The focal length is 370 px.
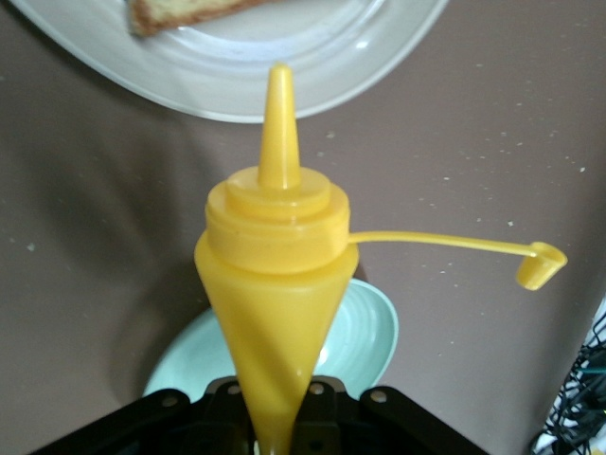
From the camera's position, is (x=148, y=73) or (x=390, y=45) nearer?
(x=148, y=73)

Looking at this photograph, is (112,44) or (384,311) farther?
(384,311)

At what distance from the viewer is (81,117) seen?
0.157 m

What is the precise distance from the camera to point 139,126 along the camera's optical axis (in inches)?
6.62

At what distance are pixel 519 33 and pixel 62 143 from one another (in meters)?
0.270

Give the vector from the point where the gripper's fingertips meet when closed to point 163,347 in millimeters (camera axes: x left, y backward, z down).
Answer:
(81, -73, 17)

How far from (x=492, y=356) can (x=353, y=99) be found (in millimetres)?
430

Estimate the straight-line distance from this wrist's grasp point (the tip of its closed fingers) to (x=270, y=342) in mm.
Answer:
73

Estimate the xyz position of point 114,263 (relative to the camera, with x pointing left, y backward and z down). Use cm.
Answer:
(10.3, -19.6, 1.9)

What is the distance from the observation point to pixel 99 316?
207 mm

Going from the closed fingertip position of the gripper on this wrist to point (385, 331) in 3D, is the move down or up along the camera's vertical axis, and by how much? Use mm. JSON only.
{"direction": "down", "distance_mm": 24}

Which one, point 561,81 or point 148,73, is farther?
point 561,81

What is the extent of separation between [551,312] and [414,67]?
1.456ft

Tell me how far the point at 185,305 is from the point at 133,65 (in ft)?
0.465

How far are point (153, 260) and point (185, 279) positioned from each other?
0.023 meters

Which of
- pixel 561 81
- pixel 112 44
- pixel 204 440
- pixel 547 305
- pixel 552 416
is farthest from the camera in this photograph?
pixel 552 416

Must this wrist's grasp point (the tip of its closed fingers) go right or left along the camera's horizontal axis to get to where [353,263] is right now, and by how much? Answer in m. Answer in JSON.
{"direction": "right", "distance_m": 0.024}

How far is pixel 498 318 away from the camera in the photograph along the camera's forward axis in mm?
434

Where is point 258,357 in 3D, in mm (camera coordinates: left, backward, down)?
(13, -100, 35)

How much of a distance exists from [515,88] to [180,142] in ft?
0.756

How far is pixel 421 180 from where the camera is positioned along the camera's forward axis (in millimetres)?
263

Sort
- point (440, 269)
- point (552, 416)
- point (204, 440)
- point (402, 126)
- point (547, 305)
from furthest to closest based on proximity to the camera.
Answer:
1. point (552, 416)
2. point (547, 305)
3. point (440, 269)
4. point (402, 126)
5. point (204, 440)

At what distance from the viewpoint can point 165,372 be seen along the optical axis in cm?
22.6

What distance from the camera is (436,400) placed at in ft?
1.569

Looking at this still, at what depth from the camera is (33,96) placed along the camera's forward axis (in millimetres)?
146

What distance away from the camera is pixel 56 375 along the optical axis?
0.707ft

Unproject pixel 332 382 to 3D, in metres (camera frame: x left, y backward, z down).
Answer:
(-0.009, -0.123, 0.052)
